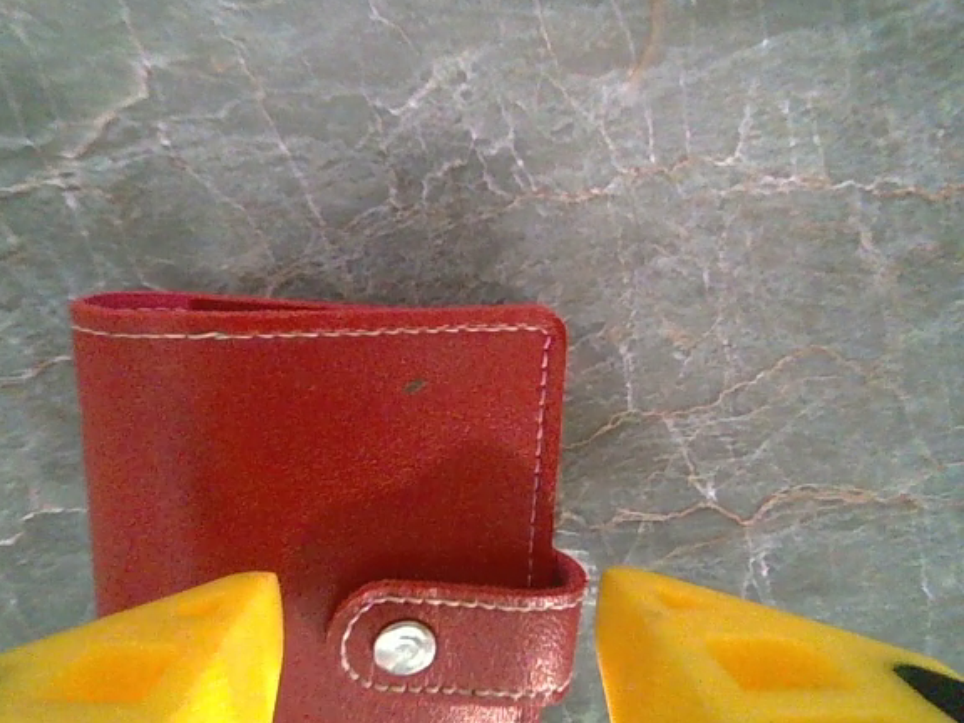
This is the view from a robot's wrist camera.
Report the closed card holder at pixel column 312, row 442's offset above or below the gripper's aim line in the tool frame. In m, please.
0.021 up
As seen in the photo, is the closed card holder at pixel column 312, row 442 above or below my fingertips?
above
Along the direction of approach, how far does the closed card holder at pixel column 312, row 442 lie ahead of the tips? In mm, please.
8
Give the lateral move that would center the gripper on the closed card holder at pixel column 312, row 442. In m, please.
0.018 to the left
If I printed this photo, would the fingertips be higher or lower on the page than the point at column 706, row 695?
higher
